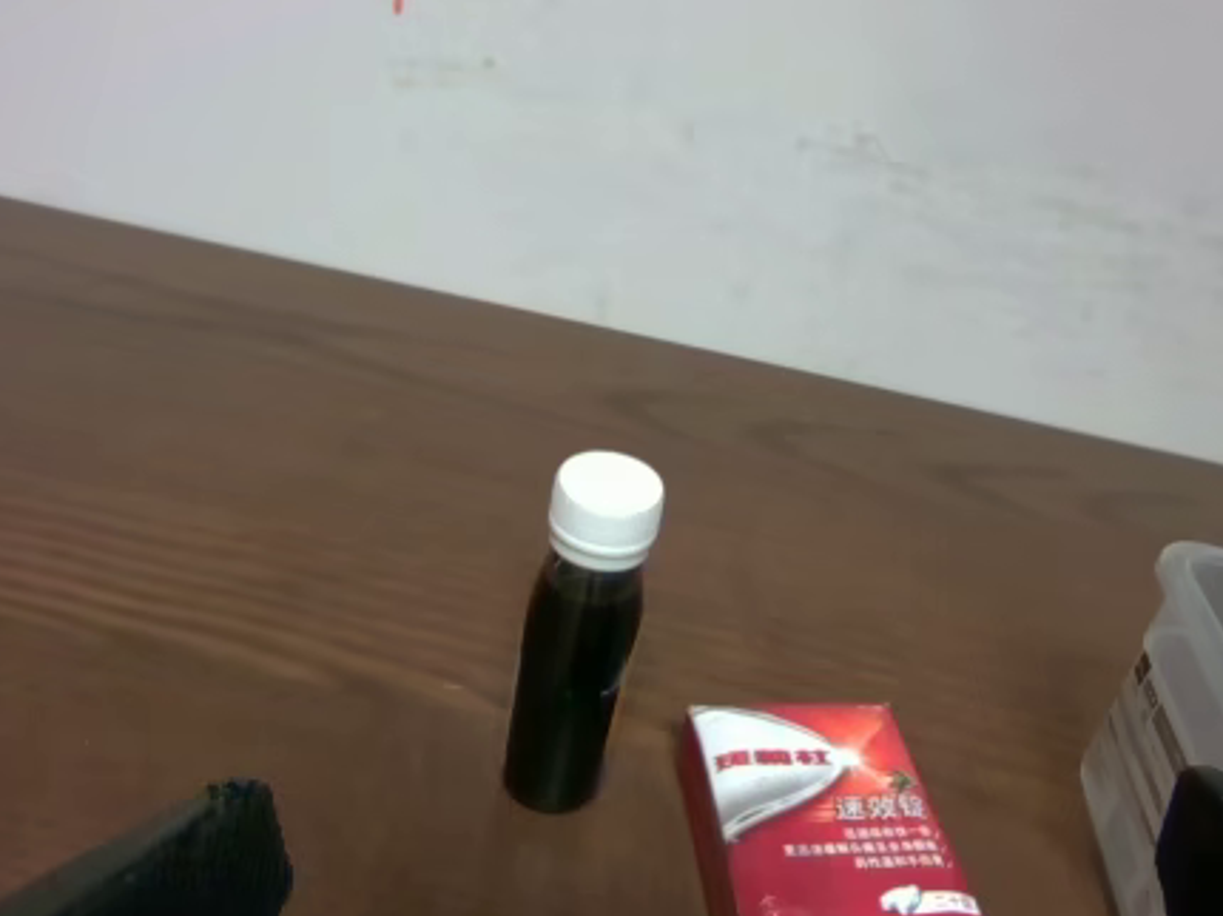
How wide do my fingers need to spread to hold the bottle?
0.029 metres
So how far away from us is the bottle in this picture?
0.251 metres
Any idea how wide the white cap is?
0.027 metres
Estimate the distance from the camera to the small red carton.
0.244 metres
